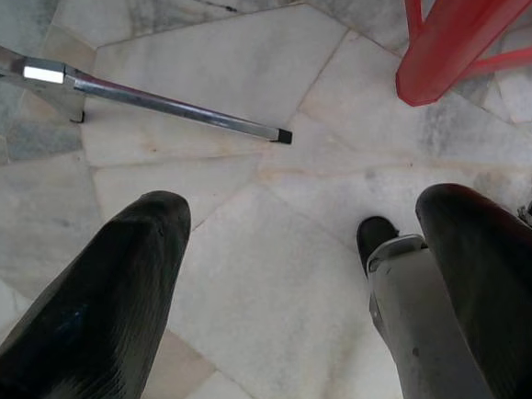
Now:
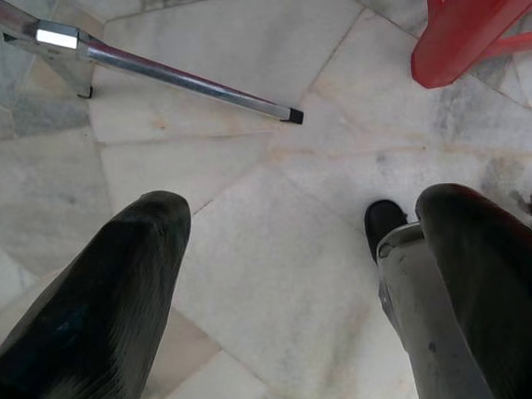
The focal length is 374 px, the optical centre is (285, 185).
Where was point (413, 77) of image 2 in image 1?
[399, 96]
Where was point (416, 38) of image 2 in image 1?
[400, 57]
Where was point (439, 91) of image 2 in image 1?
[424, 109]
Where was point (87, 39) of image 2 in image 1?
[74, 73]
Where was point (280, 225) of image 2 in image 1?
[272, 244]
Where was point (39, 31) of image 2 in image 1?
[26, 68]
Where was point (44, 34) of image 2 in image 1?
[31, 71]
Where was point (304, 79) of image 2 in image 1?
[292, 100]
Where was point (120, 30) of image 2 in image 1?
[111, 56]
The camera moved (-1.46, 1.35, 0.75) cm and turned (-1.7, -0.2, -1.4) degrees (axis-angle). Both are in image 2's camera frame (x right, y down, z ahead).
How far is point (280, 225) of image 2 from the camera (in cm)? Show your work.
Match in image 1: (272, 244)
Lens distortion: small
With the camera's turn undone = (272, 244) rotated by (1.7, 0.2, 1.4) degrees = (272, 232)
Shift in x = 272 - 280 = -8 px, too small to triangulate
Estimated depth ≈ 65.2 cm
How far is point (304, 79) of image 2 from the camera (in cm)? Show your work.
Match in image 1: (292, 100)
Lens distortion: small
With the camera's turn undone = (292, 100) rotated by (1.7, 0.2, 1.4) degrees = (296, 88)
Shift in y = 88 - 79 = 9 px, too small to triangulate
Estimated depth ≈ 64.1 cm
